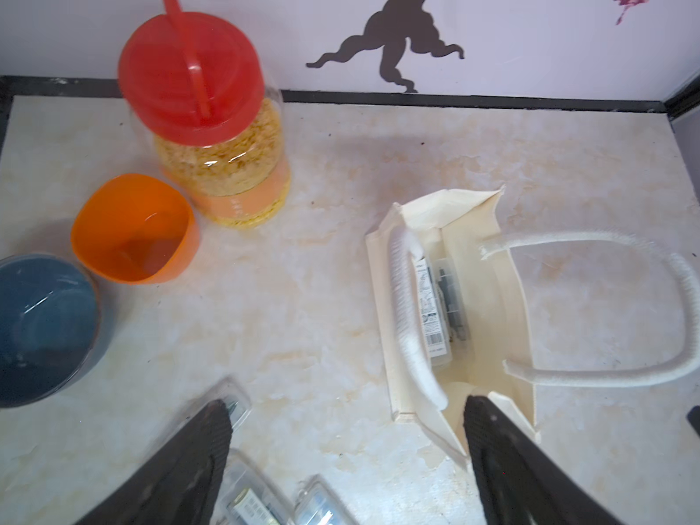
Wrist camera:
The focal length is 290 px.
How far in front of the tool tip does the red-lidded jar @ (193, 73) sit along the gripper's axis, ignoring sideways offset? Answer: 15.9 centimeters
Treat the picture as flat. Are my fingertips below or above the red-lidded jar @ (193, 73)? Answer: below
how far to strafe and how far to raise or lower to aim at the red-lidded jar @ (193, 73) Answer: 9.8 centimeters to the left, 10.0 centimeters up
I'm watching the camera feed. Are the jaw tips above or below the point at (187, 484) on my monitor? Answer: above
